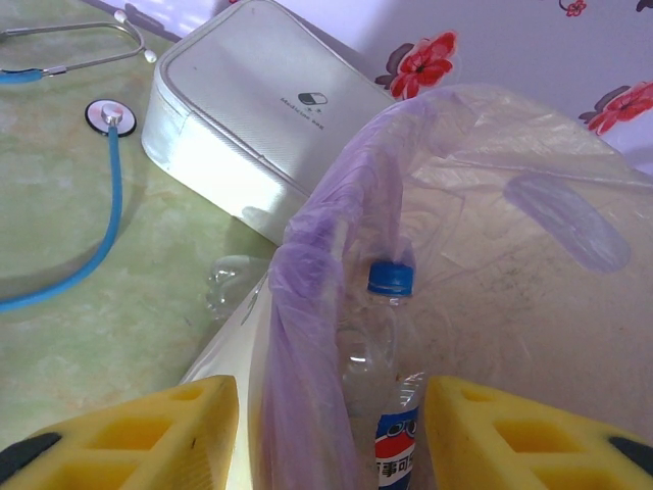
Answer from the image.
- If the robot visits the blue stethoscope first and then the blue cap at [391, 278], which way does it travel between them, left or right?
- Right
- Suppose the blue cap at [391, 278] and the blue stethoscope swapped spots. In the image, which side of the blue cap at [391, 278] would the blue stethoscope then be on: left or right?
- Right
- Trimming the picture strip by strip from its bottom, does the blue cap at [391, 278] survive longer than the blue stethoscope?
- No
